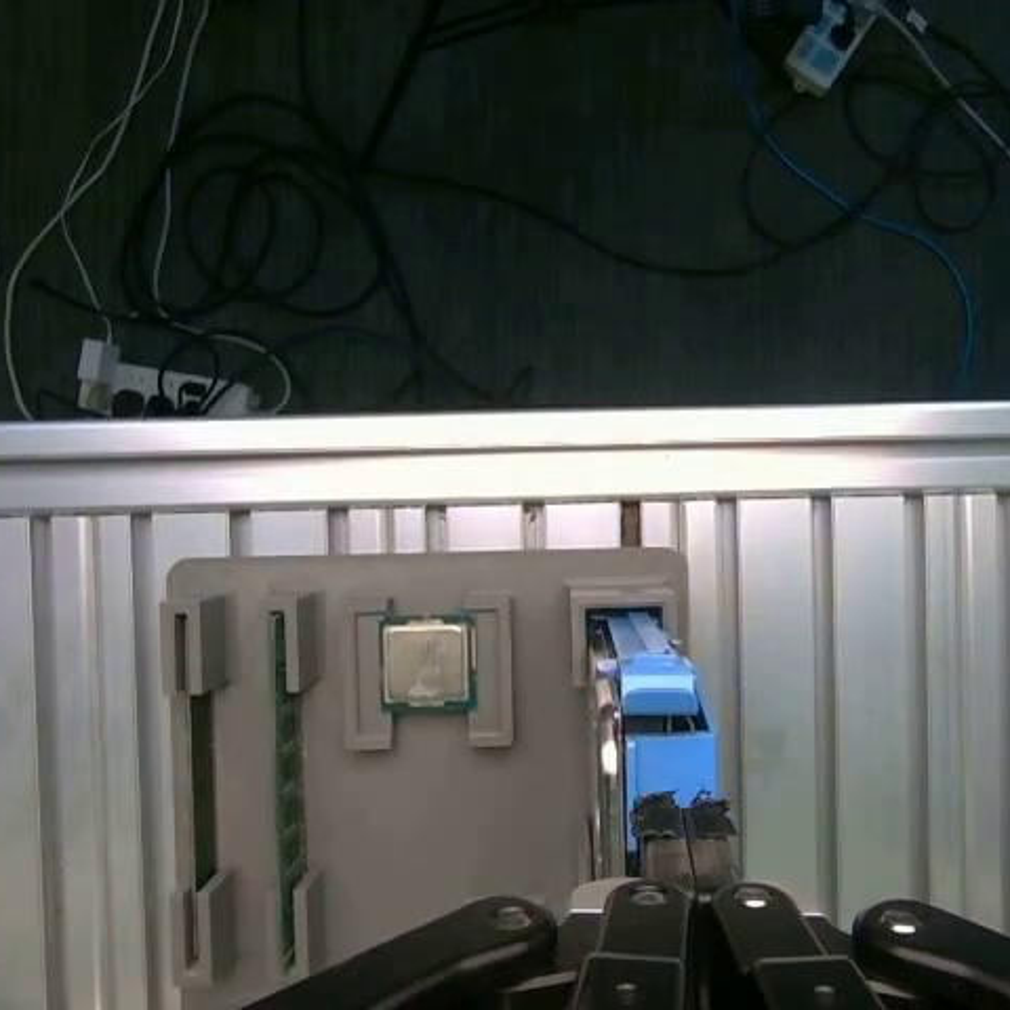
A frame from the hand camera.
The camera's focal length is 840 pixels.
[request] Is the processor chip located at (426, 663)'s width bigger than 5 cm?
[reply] No.
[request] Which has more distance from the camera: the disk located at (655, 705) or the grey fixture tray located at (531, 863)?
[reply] The grey fixture tray.
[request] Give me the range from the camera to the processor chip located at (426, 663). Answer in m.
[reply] 0.320 m.
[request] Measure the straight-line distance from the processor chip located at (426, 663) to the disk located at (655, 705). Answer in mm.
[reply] 160 mm.
